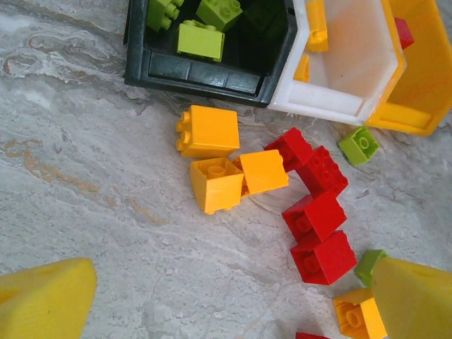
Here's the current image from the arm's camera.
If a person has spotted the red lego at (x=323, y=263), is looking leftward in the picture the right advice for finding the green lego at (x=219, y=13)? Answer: yes
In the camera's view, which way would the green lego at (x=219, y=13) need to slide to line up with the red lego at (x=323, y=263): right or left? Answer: right
